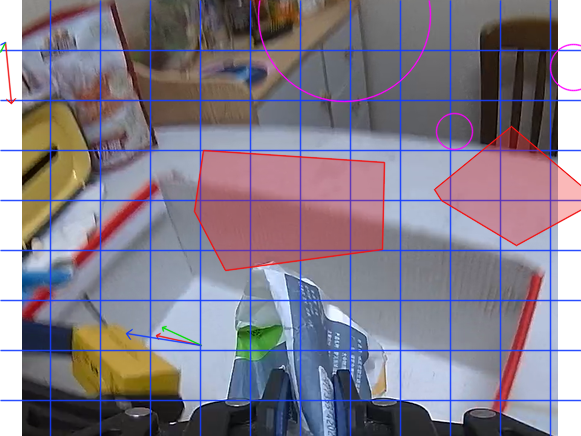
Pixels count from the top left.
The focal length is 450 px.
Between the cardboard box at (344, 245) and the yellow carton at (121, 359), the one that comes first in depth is the yellow carton.
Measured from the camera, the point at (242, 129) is 0.609 metres away.
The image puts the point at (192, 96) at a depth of 0.628 metres.
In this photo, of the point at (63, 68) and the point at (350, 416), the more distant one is the point at (63, 68).
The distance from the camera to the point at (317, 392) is 0.120 metres.
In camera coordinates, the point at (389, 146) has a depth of 0.516 metres.
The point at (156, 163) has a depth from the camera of 0.586 metres.
